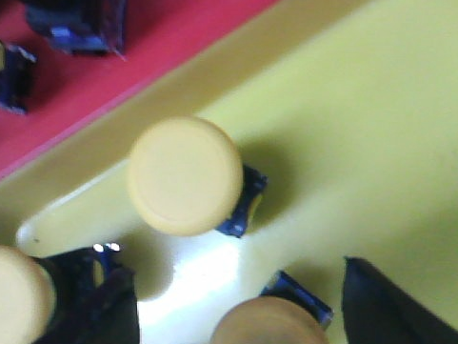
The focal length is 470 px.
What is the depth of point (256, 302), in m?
0.156
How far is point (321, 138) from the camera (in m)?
0.219
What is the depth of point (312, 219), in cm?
21.5
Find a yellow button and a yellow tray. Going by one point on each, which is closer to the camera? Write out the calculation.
Yellow button: at (184, 163), depth ≈ 14.8 cm
Yellow tray: at (383, 94), depth ≈ 21.7 cm
Comparison: 14.8 < 21.7
Closer to the camera: yellow button
